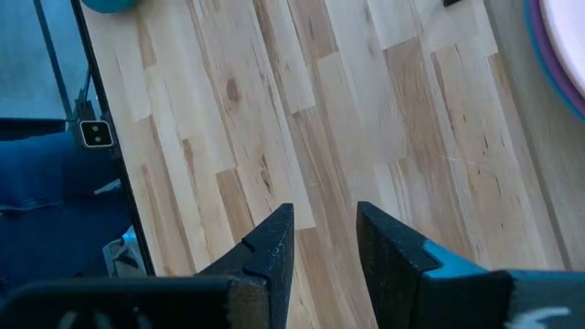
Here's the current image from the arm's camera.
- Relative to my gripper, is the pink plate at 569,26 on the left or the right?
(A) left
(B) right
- (B)
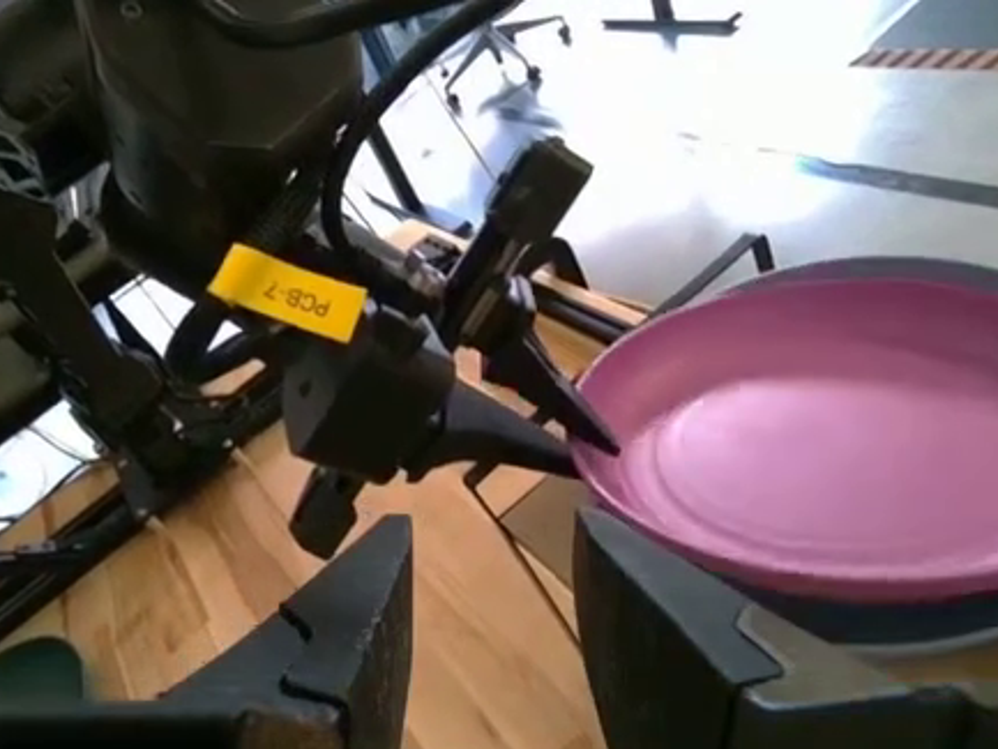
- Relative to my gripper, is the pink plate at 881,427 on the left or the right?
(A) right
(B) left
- (A)
